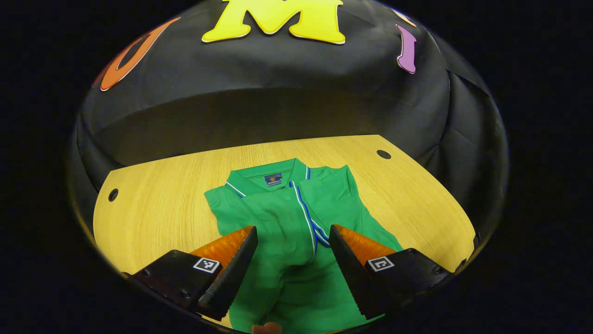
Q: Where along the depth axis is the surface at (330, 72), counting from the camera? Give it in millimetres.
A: ~279 mm
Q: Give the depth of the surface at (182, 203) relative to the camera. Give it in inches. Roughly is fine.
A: ~9 in
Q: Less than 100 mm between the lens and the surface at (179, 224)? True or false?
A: false
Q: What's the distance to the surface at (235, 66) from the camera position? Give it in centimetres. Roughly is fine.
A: ~21 cm
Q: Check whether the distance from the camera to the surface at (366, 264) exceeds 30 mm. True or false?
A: true
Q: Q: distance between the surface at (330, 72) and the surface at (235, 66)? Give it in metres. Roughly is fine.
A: ~0.22 m
